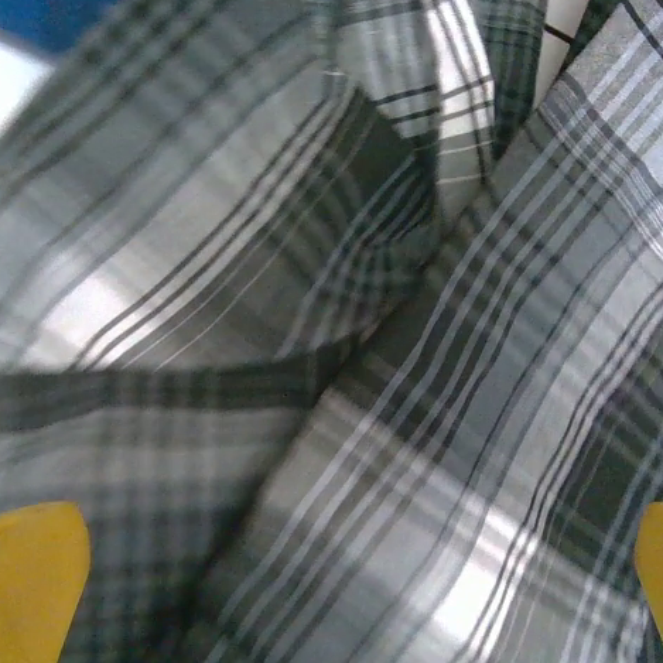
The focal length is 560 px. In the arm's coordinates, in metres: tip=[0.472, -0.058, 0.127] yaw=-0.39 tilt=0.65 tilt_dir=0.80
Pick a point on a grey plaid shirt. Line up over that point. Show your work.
Grey plaid shirt: pixel (362, 338)
Where the gripper would land: (271, 462)
Offset right in the picture ≈ 0.030 m
Offset up in the picture ≈ 0.045 m
Picture right, in the arm's axes = (cos(yaw), sin(yaw)) = (cos(-0.39), sin(-0.39)) = (0.925, -0.380)
Picture up, in the arm's axes = (-sin(yaw), cos(yaw)) = (0.380, 0.925)
Move = offset right × picture right + offset up × picture up = 0.030 × (0.925, -0.380) + 0.045 × (0.380, 0.925) = (0.045, 0.030) m
Target = tip + move = (0.472, -0.058) + (0.045, 0.030) = (0.517, -0.028) m
Length of the move = √(0.045² + 0.030²) = 0.054 m
Lined up before the move (within 0.02 m)? 0.054 ≥ 0.02, so no
